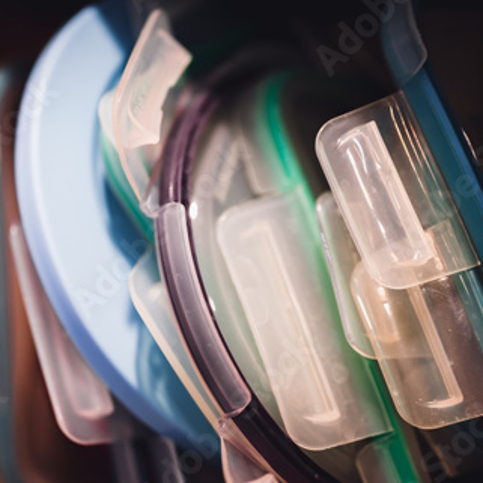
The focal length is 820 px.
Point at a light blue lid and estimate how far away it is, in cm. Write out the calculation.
Position in the image: (92, 218)
Edge pixels: (56, 38), (164, 435)
Size in pixels = √((164 - 56)² + (435 - 38)²) = 411 px
Real size ≈ 14.0 cm
Depth = focal length · real size / size in pixels = 820 · 14.0 / 411 = 27.9 cm
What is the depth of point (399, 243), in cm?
24.0
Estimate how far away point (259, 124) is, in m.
0.300
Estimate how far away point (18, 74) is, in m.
0.377
